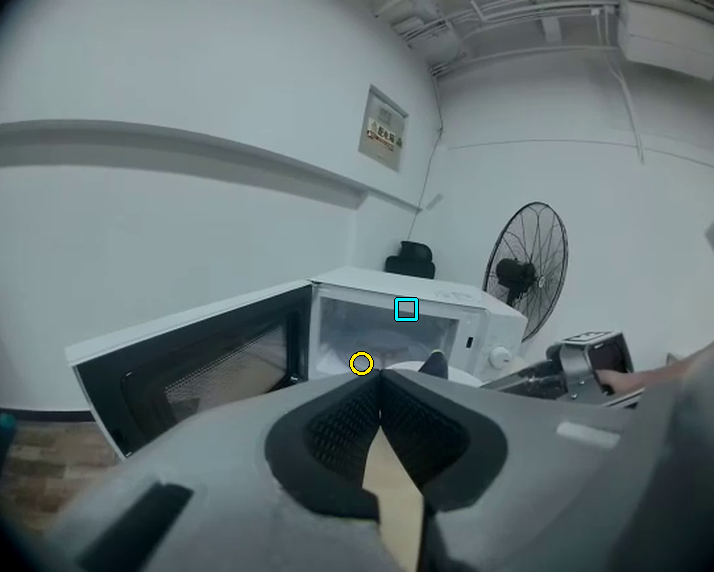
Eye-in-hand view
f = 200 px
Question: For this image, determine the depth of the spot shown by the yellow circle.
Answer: It's 485 millimetres away.

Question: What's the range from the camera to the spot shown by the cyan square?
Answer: The spot shown by the cyan square sits about 367 millimetres away.

